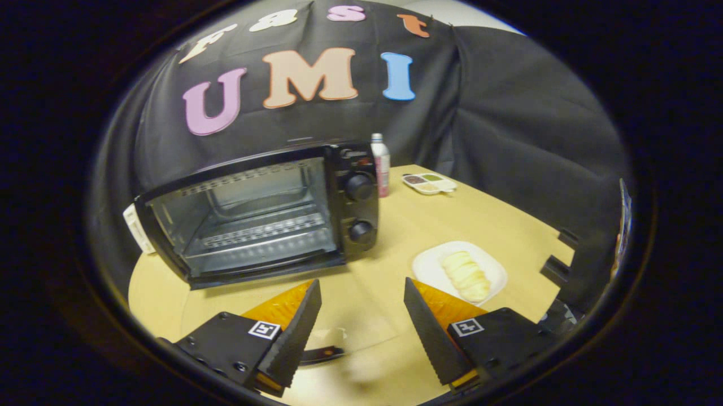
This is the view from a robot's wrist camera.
The point at [409, 230] or the point at [344, 114]: which one is nearer the camera?
=> The point at [409, 230] sits closer.
How far does the point at [359, 270] sit from the point at [409, 230]? [m] No need to be exact.
=> 0.15 metres or so.
Distance from camera to the point at [359, 270]: does it exceed 0.5 metres?
=> No
